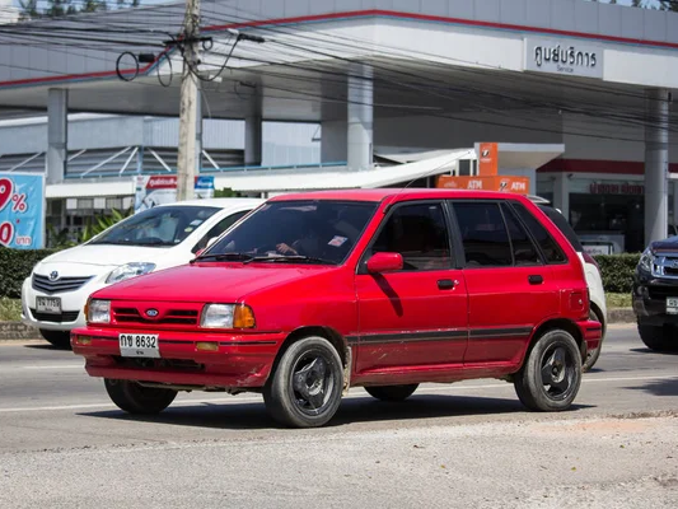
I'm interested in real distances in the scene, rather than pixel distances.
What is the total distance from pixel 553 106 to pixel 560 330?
4836cm

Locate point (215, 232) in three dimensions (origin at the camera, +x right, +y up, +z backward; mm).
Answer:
(-1526, 275, -17300)

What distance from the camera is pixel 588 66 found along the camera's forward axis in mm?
50917

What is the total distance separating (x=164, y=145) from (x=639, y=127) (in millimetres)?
28057

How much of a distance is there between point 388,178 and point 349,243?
3285 centimetres

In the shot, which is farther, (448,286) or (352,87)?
(352,87)

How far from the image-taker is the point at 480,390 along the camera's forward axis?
42.1 ft

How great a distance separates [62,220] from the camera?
197ft

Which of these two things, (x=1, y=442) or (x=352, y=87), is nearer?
(x=1, y=442)

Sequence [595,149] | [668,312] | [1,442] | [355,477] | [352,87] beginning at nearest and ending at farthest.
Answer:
[355,477]
[1,442]
[668,312]
[352,87]
[595,149]

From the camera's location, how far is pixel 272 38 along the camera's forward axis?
48.3 m

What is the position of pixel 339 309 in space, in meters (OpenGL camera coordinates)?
(0.00, -0.37, -9.45)

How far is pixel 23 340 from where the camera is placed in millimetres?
19369

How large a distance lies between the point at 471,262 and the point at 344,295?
4.25 ft

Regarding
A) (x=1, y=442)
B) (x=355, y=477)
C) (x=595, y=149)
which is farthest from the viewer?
(x=595, y=149)

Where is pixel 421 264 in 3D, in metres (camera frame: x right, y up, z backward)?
(0.60, -0.07, -10.11)

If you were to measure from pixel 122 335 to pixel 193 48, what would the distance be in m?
19.5

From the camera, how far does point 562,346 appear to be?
35.7 feet

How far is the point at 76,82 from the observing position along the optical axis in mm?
54648

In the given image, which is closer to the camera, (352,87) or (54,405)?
(54,405)

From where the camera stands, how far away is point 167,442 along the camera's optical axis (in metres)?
8.71

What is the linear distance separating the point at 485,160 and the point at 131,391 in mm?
29094

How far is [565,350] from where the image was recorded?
10910 mm
